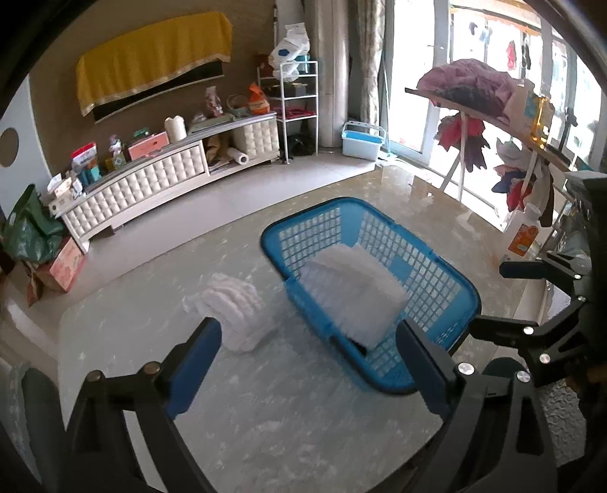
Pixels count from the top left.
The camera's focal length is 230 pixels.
Behind the surface at (293, 257), at a greater camera distance, sits the surface at (277, 181), by 1145 mm.
Of the surface at (156, 245) and the surface at (427, 353), the shallower in depth is the surface at (427, 353).
Of the surface at (143, 150) and the surface at (382, 299), the camera is closer to the surface at (382, 299).
The distance between the lens and the surface at (137, 206) is 1194 mm.
